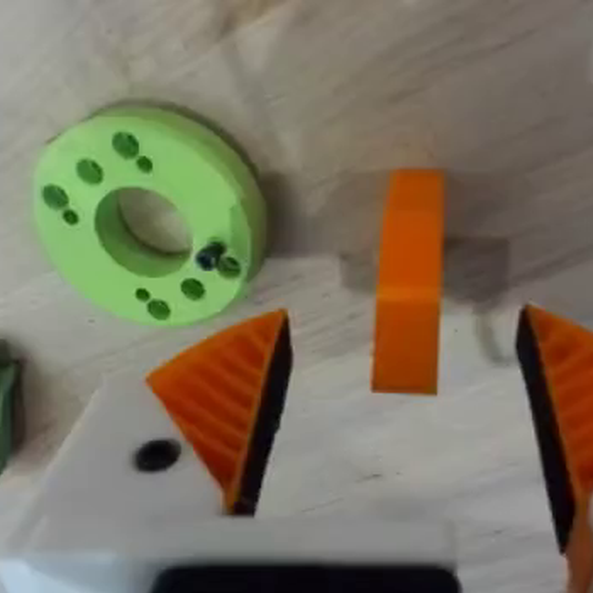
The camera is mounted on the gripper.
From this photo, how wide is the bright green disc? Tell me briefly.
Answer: Width-wise, the bright green disc comes in at 8.8 centimeters.
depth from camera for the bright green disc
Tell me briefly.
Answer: The estimated depth of the bright green disc from the camera is 22.2 centimeters.
